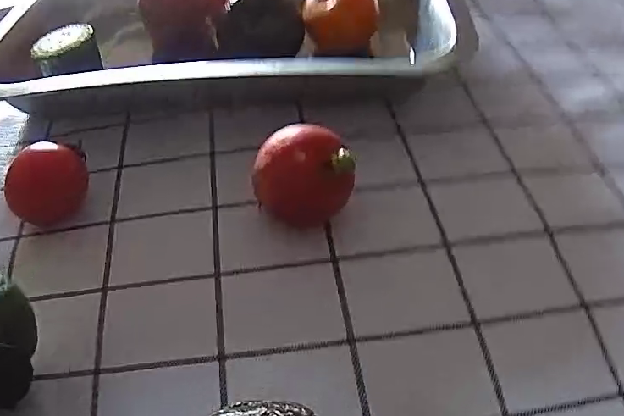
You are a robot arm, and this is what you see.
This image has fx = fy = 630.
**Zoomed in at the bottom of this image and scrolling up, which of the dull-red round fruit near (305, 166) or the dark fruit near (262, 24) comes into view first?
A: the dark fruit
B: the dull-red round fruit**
B

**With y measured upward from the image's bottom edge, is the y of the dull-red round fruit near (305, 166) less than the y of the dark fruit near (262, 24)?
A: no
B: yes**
B

